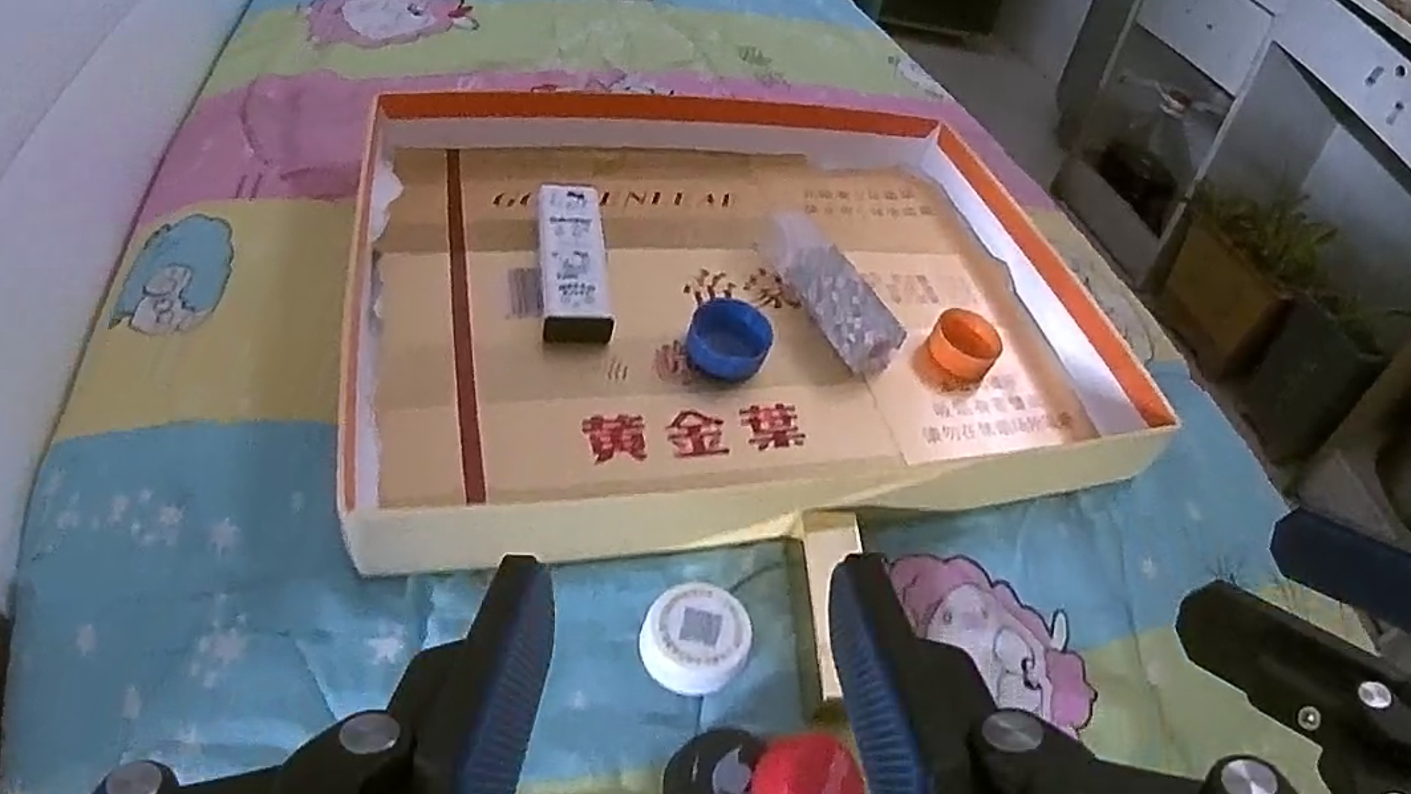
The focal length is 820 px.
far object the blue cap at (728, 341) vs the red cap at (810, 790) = The blue cap
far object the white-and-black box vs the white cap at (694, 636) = The white-and-black box
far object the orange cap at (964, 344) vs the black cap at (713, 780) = The orange cap
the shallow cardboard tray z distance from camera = 268 millimetres
